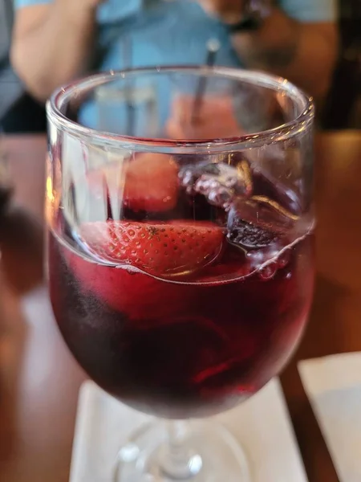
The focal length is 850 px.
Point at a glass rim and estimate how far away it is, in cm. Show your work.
Location: (184, 145)
Opposite edges: (46, 111), (314, 113)
Size in pixels = sqrt((314 - 46)^2 + (113 - 111)^2) = 268 px
Actual size: about 7.9 cm
Depth = focal length * actual size / size in pixels = 850 * 7.9 / 268 = 25.1 cm
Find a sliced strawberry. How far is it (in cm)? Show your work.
Location: (156, 245)
Opposite edges: (83, 238), (220, 250)
Size in pixels = sqrt((220 - 83)^2 + (250 - 238)^2) = 138 px
Actual size: about 4.0 cm
Depth = focal length * actual size / size in pixels = 850 * 4.0 / 138 = 24.6 cm
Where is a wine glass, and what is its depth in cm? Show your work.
Location: (181, 250)
Opposite edges: (181, 67), (181, 478)
Size in pixels = 478 - 67 = 411 px
Actual size: about 12.5 cm
Depth = focal length * actual size / size in pixels = 850 * 12.5 / 411 = 25.9 cm
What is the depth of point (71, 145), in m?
0.26
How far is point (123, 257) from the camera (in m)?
0.25
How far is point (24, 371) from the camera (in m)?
0.34
